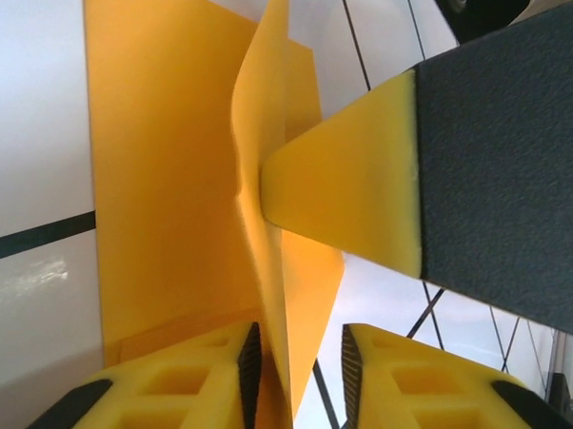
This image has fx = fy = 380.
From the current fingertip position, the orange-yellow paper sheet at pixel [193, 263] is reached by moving 1.2 inches to the left, 0.5 inches up and 0.6 inches forward.
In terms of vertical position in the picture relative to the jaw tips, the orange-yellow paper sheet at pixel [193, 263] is further up.
